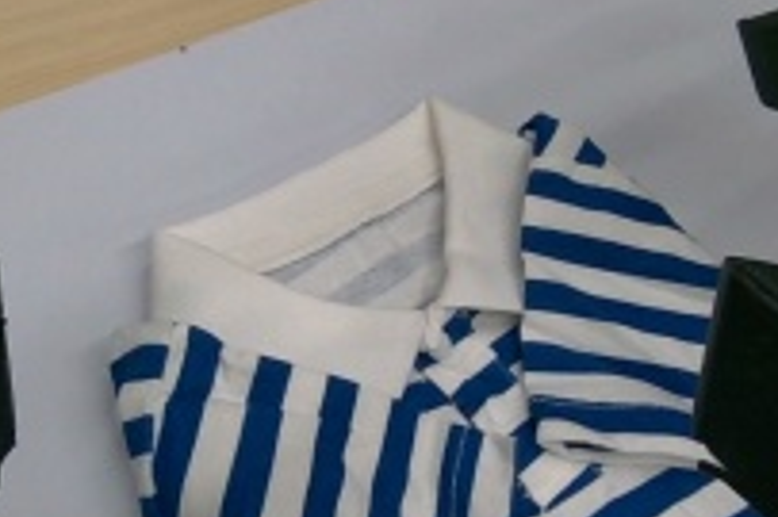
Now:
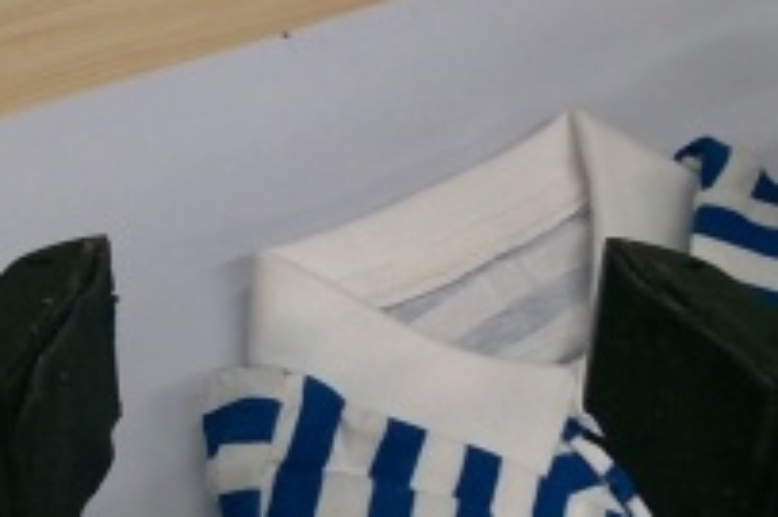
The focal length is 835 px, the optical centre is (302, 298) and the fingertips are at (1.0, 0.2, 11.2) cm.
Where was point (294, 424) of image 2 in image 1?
[180, 363]
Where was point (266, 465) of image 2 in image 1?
[158, 396]
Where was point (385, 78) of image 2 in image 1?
[271, 80]
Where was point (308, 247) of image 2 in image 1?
[199, 225]
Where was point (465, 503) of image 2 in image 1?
[327, 420]
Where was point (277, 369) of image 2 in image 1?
[167, 321]
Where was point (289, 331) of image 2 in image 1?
[180, 292]
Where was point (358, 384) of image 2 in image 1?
[236, 331]
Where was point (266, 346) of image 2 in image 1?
[161, 305]
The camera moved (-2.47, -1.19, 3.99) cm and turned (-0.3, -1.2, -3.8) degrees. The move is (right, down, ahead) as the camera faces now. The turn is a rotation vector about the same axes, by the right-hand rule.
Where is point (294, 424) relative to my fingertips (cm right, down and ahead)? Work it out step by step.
Same point in image 1: (180, 363)
Lens distortion: small
With the camera's turn undone = (180, 363) rotated by (0.3, 1.2, 3.8) degrees = (194, 351)
Shift in x = 194 - 294 = -100 px
Pixels from centre = 194 - 302 = -108 px
Depth = (focal length * move right - pixels from centre * move ahead) / shift = (835 * (-2.47) - (-108) * 3.99) / (-100) = (-2062.45 - (-430.92)) / (-100) = -1631.53 / (-100) = 16.3 cm
Right of the camera = (x - centre x) * depth / focal length = (294 - 302) * 16.3 / 835 = -0.2 cm
Down from the camera = (y - centre y) * depth / focal length = (424 - 298) * 16.3 / 835 = 2.5 cm
From the fingertips = (right, down, depth) - fingertips = (-0.2, 2.5, 16.3) - (1.0, 0.2, 11.2) = (-1.2, 2.3, 5.1) cm
Between the fingers? no
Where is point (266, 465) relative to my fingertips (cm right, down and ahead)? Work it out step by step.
Same point in image 1: (158, 396)
Lens distortion: small
With the camera's turn undone = (158, 396) rotated by (0.3, 1.2, 3.8) degrees = (170, 382)
Shift in x = 170 - 266 = -96 px
Pixels from centre = 170 - 302 = -132 px
Depth = (focal length * move right - pixels from centre * move ahead) / shift = (835 * (-2.47) - (-132) * 3.99) / (-96) = (-2062.45 - (-526.68)) / (-96) = -1535.77 / (-96) = 16.0 cm
Right of the camera = (x - centre x) * depth / focal length = (266 - 302) * 16.0 / 835 = -0.7 cm
Down from the camera = (y - centre y) * depth / focal length = (465 - 298) * 16.0 / 835 = 3.2 cm
From the fingertips = (right, down, depth) - fingertips = (-0.7, 3.2, 16.0) - (1.0, 0.2, 11.2) = (-1.7, 3.0, 4.8) cm
Between the fingers? no
